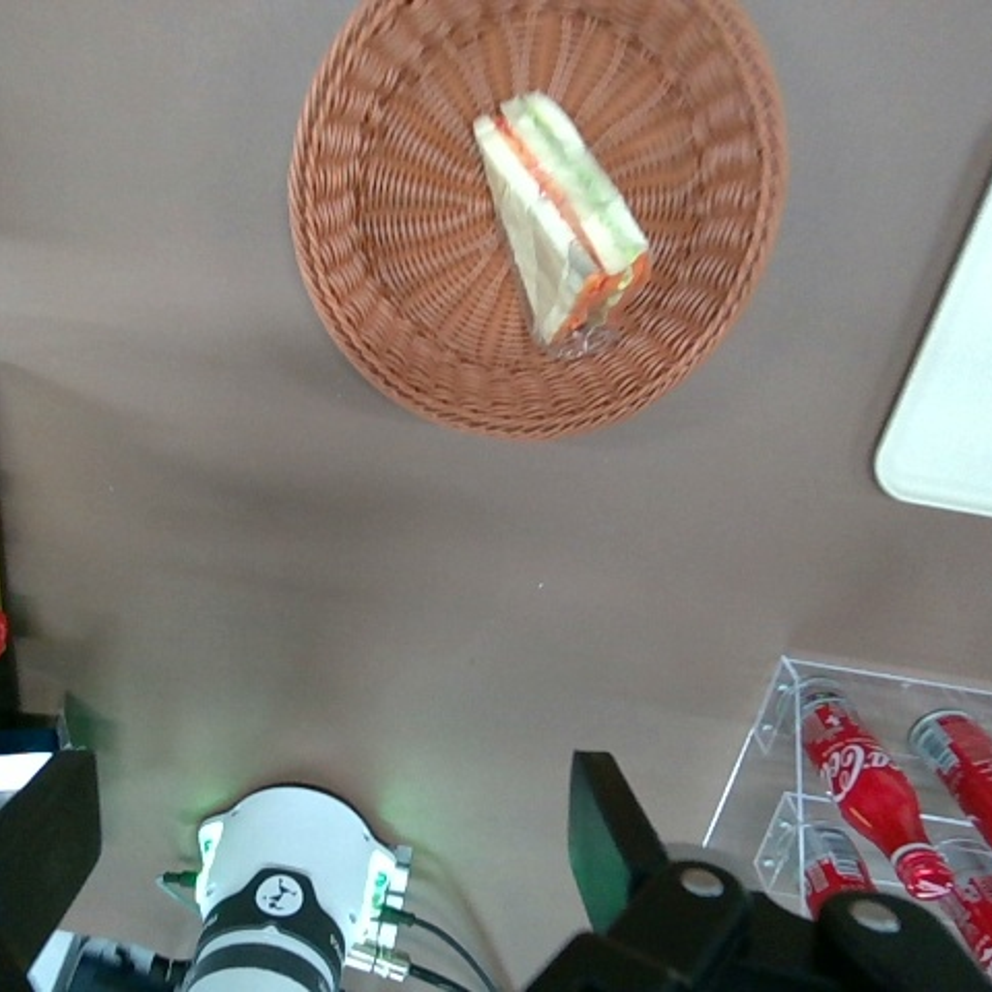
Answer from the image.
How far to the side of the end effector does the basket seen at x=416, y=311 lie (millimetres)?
26 mm to the right to line up with the basket seen at x=416, y=311.
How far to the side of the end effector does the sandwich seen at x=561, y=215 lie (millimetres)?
103 mm to the right to line up with the sandwich seen at x=561, y=215.
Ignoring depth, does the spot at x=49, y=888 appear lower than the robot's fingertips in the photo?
Yes.
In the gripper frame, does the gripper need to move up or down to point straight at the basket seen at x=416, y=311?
In the tool frame, the vertical direction toward the basket seen at x=416, y=311 is up.
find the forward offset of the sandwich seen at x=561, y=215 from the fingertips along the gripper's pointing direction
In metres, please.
About 0.311 m along the axis.
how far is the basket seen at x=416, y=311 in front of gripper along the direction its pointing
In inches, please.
16.5 in.
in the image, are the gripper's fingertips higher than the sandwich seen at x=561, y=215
No.
